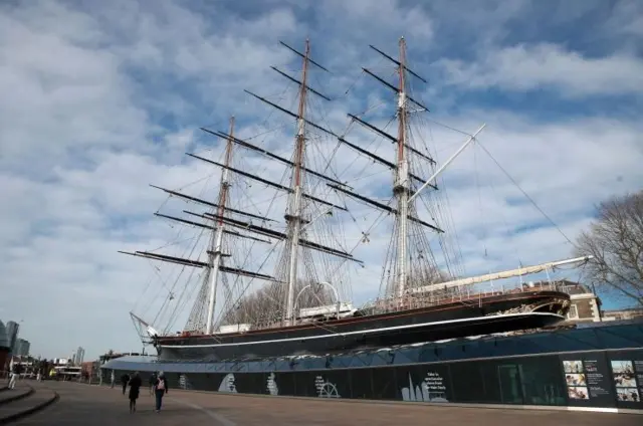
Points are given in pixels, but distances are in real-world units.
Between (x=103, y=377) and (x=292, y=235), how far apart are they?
2738 centimetres

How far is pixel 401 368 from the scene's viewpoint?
62.1ft

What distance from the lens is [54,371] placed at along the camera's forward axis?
66000 millimetres

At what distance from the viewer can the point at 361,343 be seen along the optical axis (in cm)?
2380

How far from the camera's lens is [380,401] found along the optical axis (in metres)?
18.9

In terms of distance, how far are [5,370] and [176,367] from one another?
14.9 meters

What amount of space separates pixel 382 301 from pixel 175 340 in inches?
869

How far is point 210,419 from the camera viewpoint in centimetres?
1159

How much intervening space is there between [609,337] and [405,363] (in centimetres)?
816

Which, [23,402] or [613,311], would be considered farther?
[613,311]

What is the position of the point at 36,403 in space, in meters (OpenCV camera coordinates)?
(-9.28, 6.21, 14.39)

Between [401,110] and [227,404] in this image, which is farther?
[401,110]

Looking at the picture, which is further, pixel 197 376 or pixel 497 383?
pixel 197 376

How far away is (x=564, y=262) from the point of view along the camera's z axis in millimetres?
19984

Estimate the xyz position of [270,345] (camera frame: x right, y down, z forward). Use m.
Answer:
(-3.31, 8.63, 28.83)

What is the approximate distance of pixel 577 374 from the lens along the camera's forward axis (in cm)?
1339

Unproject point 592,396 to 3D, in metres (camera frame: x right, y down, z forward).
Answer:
(7.93, 5.37, 12.94)

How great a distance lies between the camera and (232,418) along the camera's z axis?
1198cm

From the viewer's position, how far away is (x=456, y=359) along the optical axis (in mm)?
17000

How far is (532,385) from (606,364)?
2501mm

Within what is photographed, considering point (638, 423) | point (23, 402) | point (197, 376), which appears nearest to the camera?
point (638, 423)

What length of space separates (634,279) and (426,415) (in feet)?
69.8

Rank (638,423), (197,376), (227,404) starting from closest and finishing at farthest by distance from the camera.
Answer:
1. (638,423)
2. (227,404)
3. (197,376)
